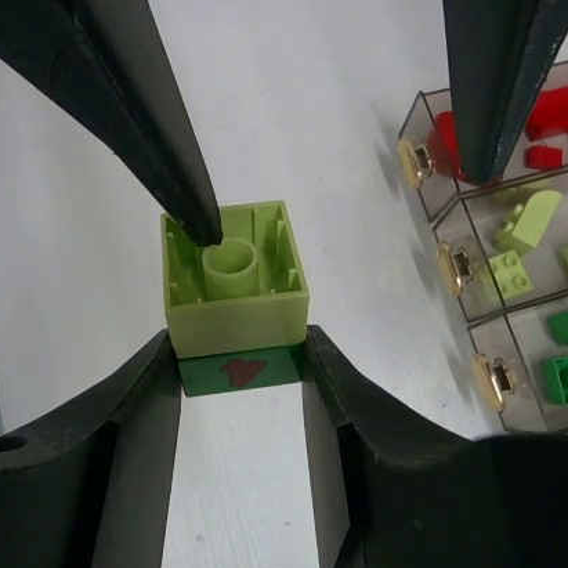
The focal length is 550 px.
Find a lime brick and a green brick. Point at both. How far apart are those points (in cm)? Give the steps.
Lime brick: pixel (232, 281), depth ≈ 13.2 cm
Green brick: pixel (237, 372), depth ≈ 14.7 cm
Offset across the image ≈ 2.5 cm
Depth offset = 14.7 - 13.2 = 1.5 cm
Straight-line distance = √(offset across the image² + depth offset²) = √(2.5² + 1.5²) = 2.9 cm
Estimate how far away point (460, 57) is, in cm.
11.5
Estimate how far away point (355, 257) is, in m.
0.417
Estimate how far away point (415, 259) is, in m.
0.416
